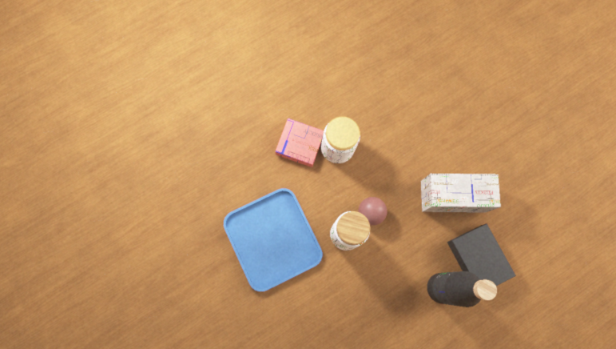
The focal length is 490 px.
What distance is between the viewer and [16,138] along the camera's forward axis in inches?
40.21

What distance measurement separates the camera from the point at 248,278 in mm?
965

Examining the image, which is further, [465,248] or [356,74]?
[356,74]

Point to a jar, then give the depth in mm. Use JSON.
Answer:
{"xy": [340, 139], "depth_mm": 929}

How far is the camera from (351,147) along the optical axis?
0.933 meters

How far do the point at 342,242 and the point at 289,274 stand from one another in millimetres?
152

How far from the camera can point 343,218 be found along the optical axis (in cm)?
88.4

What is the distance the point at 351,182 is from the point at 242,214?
9.22 inches

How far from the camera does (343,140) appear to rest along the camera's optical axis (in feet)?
3.049

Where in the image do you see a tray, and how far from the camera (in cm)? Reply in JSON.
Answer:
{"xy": [272, 239], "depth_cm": 99.2}

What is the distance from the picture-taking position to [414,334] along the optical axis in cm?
96.5

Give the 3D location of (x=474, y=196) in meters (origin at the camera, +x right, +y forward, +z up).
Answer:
(0.318, 0.951, -0.042)

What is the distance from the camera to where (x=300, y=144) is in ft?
3.321

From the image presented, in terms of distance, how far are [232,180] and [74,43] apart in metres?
0.470

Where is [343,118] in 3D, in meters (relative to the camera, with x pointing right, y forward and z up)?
(0.068, 0.939, 0.107)

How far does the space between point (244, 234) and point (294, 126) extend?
0.799ft

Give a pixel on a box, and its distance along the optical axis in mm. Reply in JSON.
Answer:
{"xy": [482, 255], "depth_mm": 968}

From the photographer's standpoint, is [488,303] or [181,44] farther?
[181,44]

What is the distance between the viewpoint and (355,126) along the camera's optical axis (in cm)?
93.6

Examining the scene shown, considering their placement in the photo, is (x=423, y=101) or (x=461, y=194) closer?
(x=461, y=194)

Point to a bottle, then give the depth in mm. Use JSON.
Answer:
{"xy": [459, 289], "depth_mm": 824}
